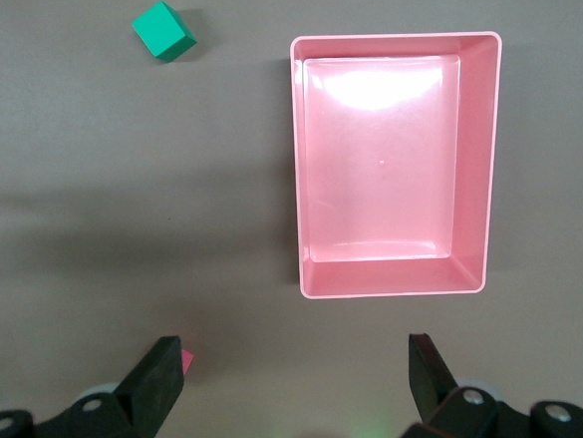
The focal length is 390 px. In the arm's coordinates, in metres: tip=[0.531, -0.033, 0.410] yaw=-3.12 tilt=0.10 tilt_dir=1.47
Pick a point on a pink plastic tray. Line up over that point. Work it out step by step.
Pink plastic tray: pixel (395, 111)
Going straight down, the gripper lands at: (314, 181)
Offset right in the image ≈ 0.117 m
Offset up in the image ≈ 0.099 m
Image right, in the arm's axes = (cos(yaw), sin(yaw)) = (cos(-3.12), sin(-3.12)) = (-1.000, -0.022)
Image up, in the arm's axes = (-sin(yaw), cos(yaw)) = (0.022, -1.000)
Move = offset right · image right + offset up · image up = 0.117 · (-1.000, -0.022) + 0.099 · (0.022, -1.000) = (-0.115, -0.102) m
Target = tip + move = (0.531, -0.033) + (-0.115, -0.102) = (0.416, -0.135) m
Length of the move = √((-0.115)² + (-0.102)²) = 0.154 m
Already lined up (within 0.02 m)? 0.154 ≥ 0.02, so no
